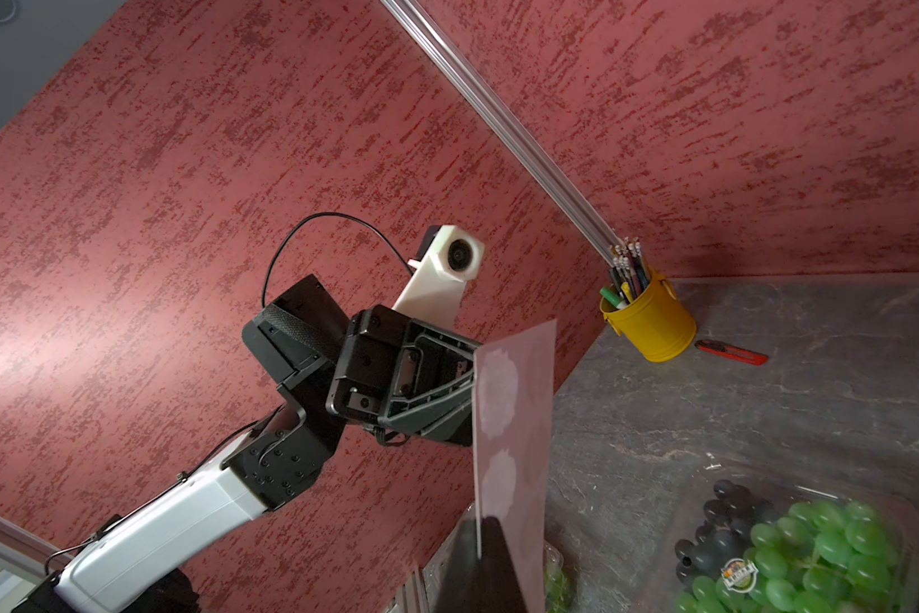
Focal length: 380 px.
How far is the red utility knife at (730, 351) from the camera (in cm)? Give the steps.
True size ≈ 9.4 cm
Opposite edges: (696, 341), (764, 362)
Size in pixels = sqrt((764 - 696)^2 + (362 - 341)^2) = 71 px
Depth = focal length * true size / size in pixels = 380 * 9.4 / 71 = 50.3 cm
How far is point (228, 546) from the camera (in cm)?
67.7
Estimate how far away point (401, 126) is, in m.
0.685
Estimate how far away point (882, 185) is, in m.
0.371
